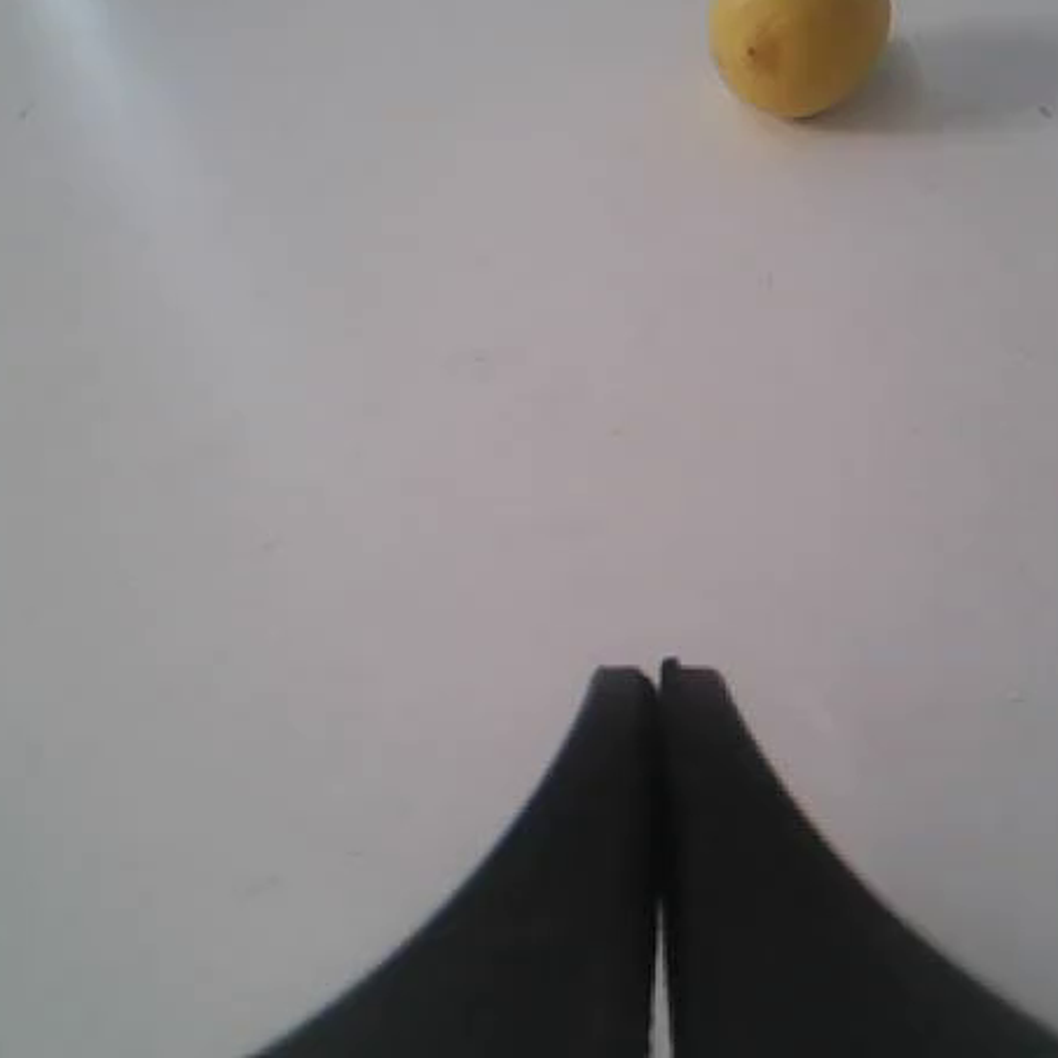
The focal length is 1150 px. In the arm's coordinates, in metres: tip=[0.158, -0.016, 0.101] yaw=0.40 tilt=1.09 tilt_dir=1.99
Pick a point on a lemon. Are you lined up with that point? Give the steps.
Lemon: pixel (801, 22)
Where the gripper would land if lowered straight down: (669, 1056)
Error right in the picture ~ 0.045 m
Error up in the picture ~ 0.272 m
Picture right, in the arm's axes = (cos(yaw), sin(yaw)) = (cos(0.40), sin(0.40)) = (0.921, 0.389)
Picture up, in the arm's axes = (-sin(yaw), cos(yaw)) = (-0.389, 0.921)
Move = error right * picture right + error up * picture up = 0.045 * (0.921, 0.389) + 0.272 * (-0.389, 0.921) = (-0.064, 0.268) m
Target = tip + move = (0.158, -0.016) + (-0.064, 0.268) = (0.094, 0.252) m
Length of the move = sqrt((-0.064)**2 + 0.268**2) = 0.276 m
Lined up (within 0.02 m)? 0.276 >= 0.02, so no
